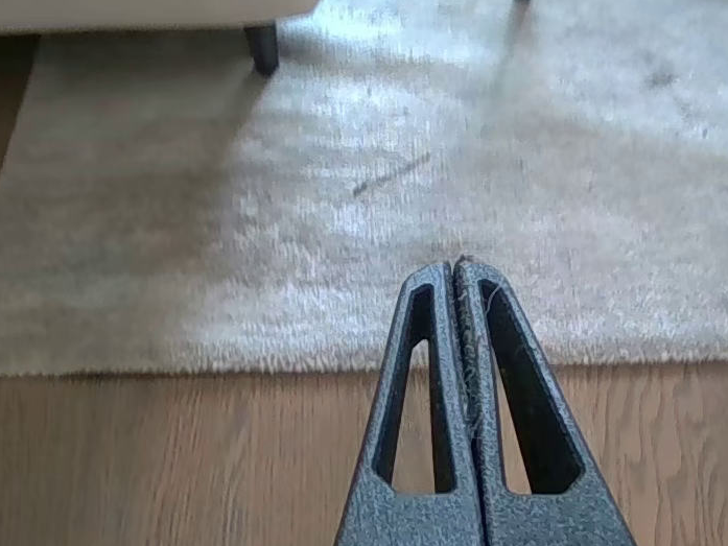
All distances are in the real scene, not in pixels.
> Now find how far the point at x=139, y=113 is from the point at x=17, y=487. Reply in plain English.
The vector from the point at x=17, y=487 to the point at x=139, y=113 has a length of 49.5 cm.
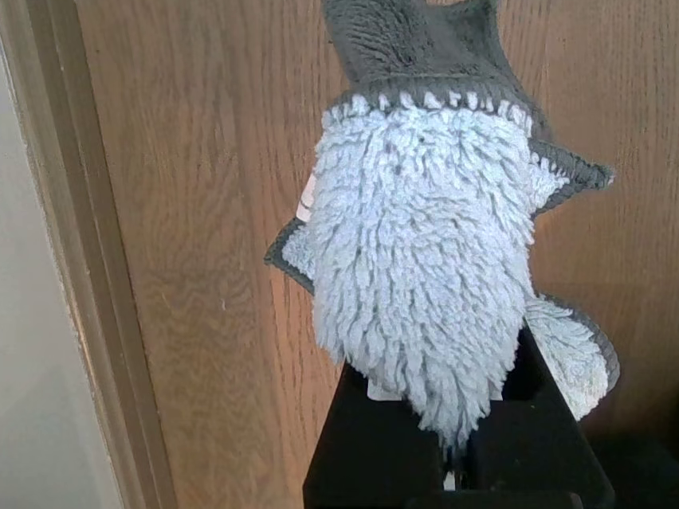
> Now find how far the point at x=137, y=208 is from the point at x=10, y=366. Reply in plain English.
The vector from the point at x=10, y=366 to the point at x=137, y=208 has a length of 16.3 cm.
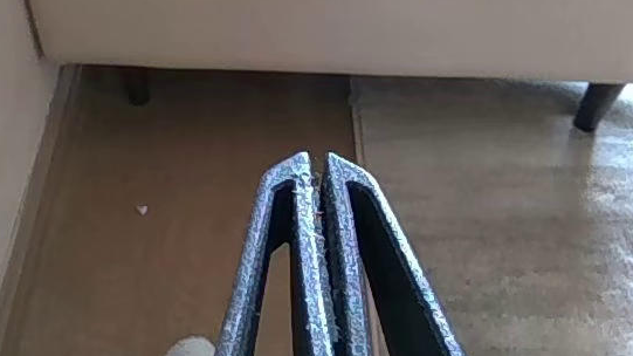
> Now find how far the point at x=453, y=144 is from the point at x=357, y=142. Reply in plain English.
The vector from the point at x=357, y=142 to the point at x=453, y=144 has a length of 13.3 cm.
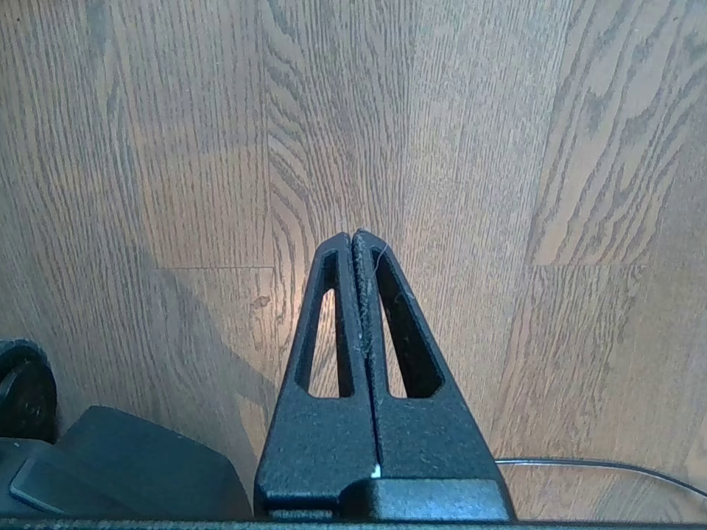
> Now find how far the point at x=100, y=57 is from the point at x=476, y=99. Reply in plain English.
The vector from the point at x=476, y=99 to the point at x=100, y=57 has a length of 31.7 cm.
